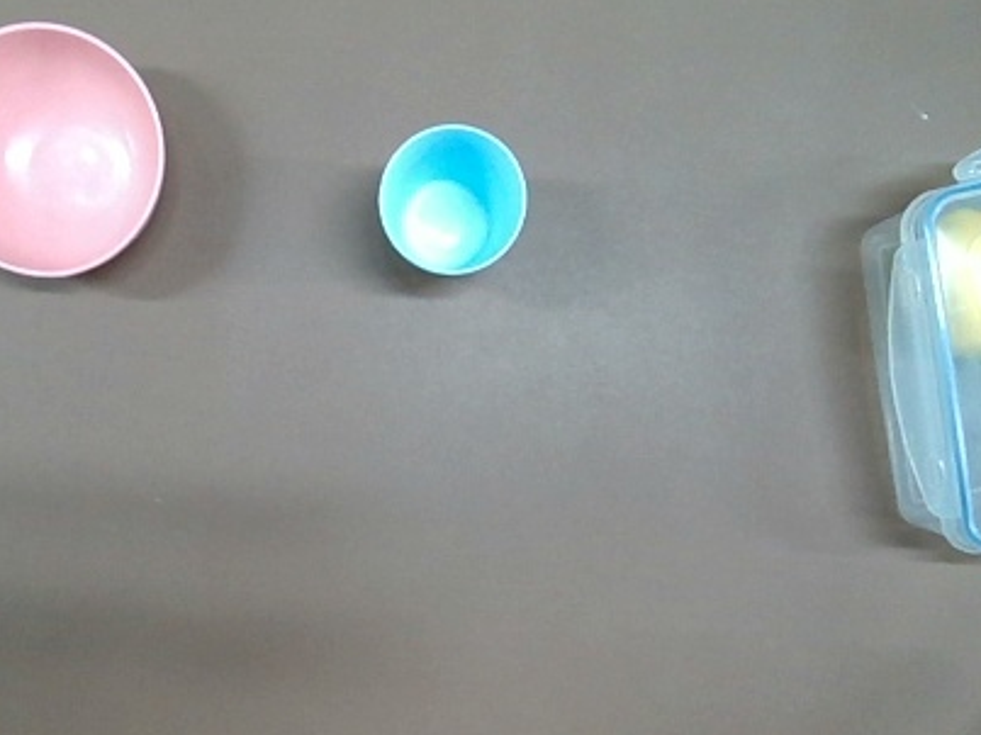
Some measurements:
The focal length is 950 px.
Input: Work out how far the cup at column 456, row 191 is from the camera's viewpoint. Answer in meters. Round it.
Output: Approx. 0.55 meters.
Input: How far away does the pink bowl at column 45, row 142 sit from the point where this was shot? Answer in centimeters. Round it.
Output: Approx. 55 centimeters.
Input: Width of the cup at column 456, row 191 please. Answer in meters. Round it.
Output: Approx. 0.08 meters.
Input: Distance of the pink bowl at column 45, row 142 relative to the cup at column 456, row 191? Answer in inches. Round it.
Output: Approx. 10 inches.
